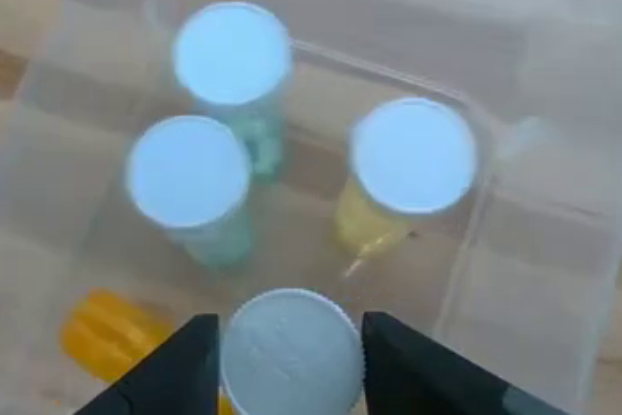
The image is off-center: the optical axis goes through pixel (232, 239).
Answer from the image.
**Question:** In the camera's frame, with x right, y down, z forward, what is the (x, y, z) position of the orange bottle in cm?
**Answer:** (-4.0, 2.8, 17.1)

